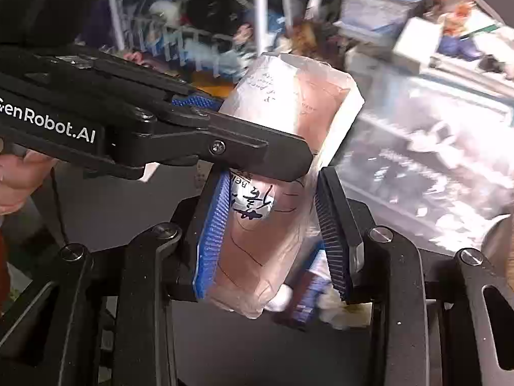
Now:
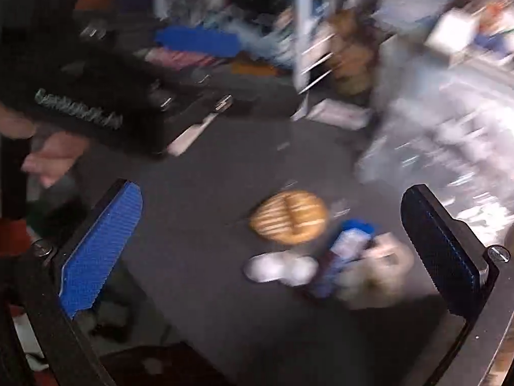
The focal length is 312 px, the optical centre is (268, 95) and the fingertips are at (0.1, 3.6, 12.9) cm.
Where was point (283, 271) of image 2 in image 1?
[261, 298]
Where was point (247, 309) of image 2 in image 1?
[232, 339]
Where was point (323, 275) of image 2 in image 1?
[302, 299]
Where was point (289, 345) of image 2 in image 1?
[277, 372]
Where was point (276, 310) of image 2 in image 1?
[261, 338]
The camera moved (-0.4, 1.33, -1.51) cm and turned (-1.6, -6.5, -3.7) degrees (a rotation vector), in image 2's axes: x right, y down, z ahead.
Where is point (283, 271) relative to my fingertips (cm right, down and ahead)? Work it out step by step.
Match in image 1: (261, 298)
Lens distortion: too large to triangulate
Depth by eye ~ 26.6 cm
Right of the camera ~ 1.4 cm
Down from the camera ~ 16.9 cm
From the fingertips = (right, down, depth) - fingertips = (1.4, 16.9, 26.6) - (0.1, 3.6, 12.9) = (1.3, 13.3, 13.7) cm
Between the fingers? no
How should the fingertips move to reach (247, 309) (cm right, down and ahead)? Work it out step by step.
Match in image 1: (232, 339)
Lens distortion: too large to triangulate
Depth by eye ~ 24.2 cm
Right of the camera ~ -2.0 cm
Down from the camera ~ 20.0 cm
From the fingertips = (right, down, depth) - fingertips = (-2.0, 20.0, 24.2) - (0.1, 3.6, 12.9) = (-2.1, 16.4, 11.3) cm
Between the fingers? no
